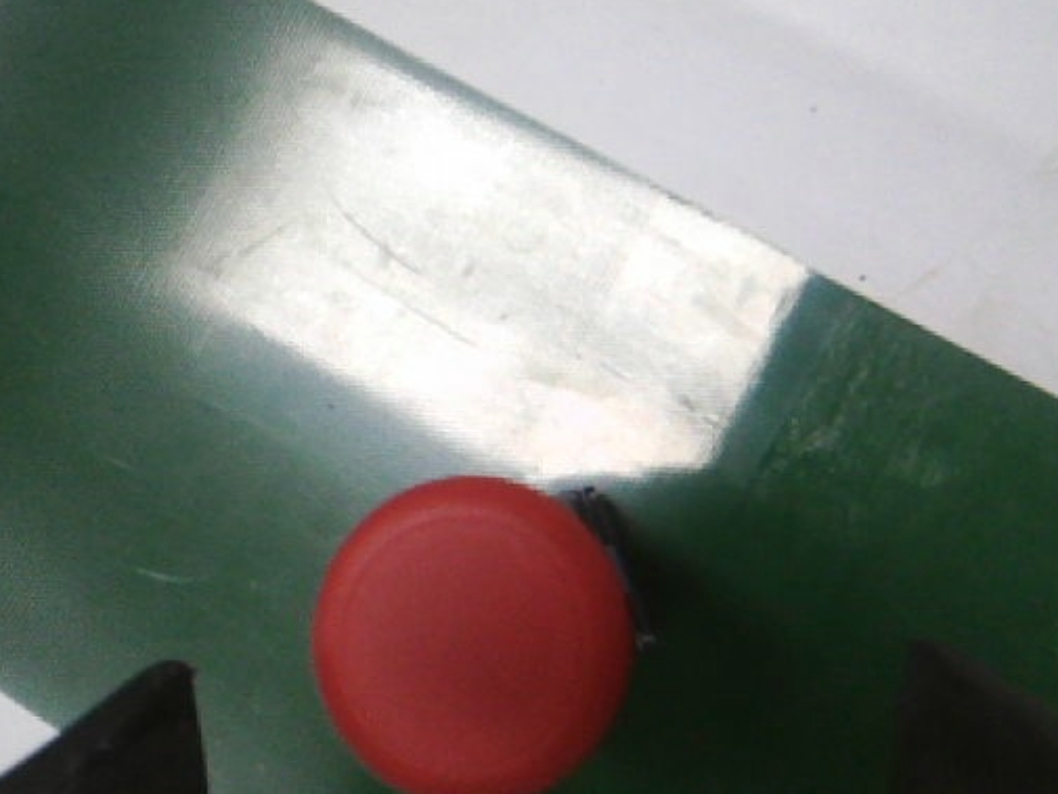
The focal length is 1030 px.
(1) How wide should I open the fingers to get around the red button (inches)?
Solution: 1.5
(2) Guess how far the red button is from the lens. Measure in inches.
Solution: 4.8
